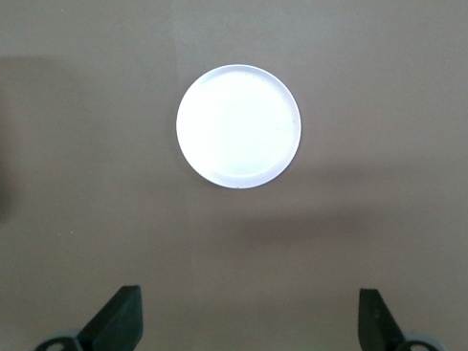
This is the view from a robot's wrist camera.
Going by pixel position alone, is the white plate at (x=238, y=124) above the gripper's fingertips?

yes

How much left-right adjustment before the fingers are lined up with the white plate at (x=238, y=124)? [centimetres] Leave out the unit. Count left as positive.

4.5

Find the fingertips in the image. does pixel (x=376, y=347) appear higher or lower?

lower

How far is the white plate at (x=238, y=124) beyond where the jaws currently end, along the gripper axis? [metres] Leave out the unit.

0.416

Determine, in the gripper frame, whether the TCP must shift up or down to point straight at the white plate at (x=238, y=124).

up

